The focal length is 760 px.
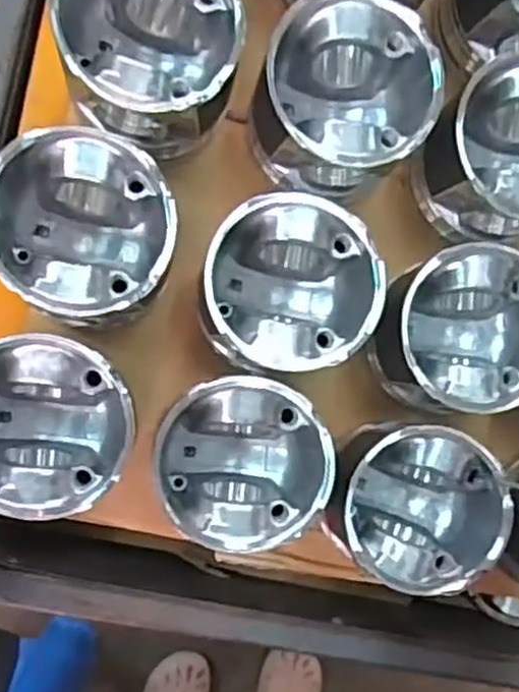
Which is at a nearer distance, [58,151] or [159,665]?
[58,151]

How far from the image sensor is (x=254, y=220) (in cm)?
41.2

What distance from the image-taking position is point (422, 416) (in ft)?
1.591

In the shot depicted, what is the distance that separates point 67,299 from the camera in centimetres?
38.9

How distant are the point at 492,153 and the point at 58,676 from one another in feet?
2.538

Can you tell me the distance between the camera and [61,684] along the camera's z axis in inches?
35.67

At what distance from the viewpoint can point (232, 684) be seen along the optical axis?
1.093 metres

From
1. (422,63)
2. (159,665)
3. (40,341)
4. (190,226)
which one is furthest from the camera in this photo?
(159,665)

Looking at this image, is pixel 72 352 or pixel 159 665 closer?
pixel 72 352

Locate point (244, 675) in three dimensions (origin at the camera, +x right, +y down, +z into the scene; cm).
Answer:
(-2.2, 49.2, 109.1)

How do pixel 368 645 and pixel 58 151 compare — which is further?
pixel 368 645

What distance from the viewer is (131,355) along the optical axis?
18.47 inches

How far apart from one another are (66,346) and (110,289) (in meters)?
0.038

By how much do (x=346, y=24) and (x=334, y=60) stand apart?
0.083ft

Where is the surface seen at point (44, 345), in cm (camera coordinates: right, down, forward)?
(-10.6, 0.0, 37.9)

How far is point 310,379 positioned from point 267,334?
0.084 meters

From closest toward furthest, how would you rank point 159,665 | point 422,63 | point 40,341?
1. point 40,341
2. point 422,63
3. point 159,665

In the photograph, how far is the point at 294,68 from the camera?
1.454 feet

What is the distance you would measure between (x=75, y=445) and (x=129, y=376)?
0.060 meters

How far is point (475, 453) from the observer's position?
411 millimetres

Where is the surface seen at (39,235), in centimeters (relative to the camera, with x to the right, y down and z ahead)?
(-12.2, -6.0, 43.3)

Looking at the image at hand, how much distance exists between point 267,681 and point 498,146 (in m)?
0.857

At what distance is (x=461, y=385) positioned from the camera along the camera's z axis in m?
0.418
